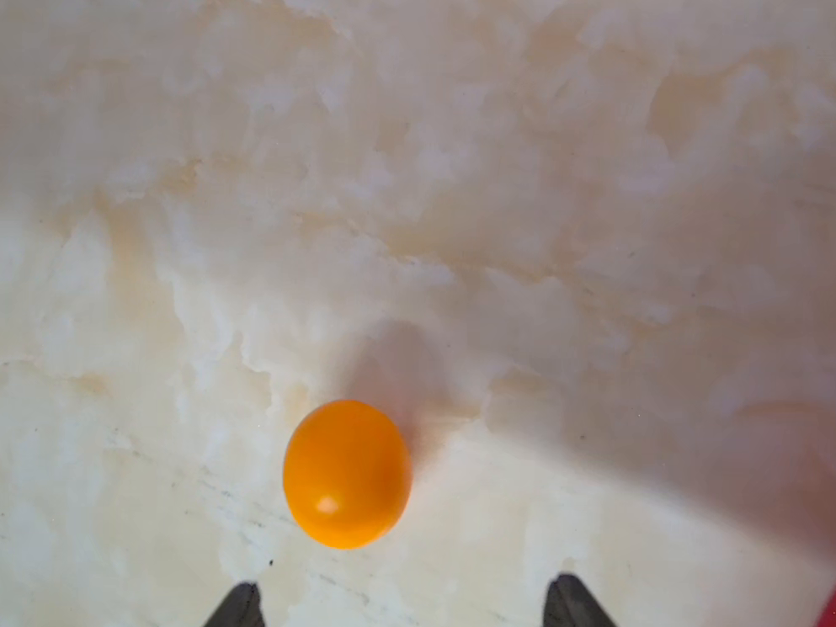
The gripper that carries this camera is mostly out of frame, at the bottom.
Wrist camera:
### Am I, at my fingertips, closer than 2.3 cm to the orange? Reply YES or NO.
NO.

